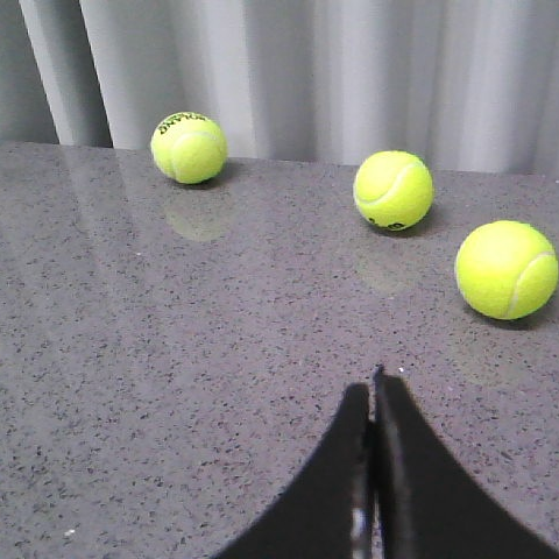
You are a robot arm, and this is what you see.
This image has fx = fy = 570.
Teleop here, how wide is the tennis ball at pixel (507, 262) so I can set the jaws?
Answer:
6.4 cm
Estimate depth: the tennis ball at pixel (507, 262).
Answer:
36.0 cm
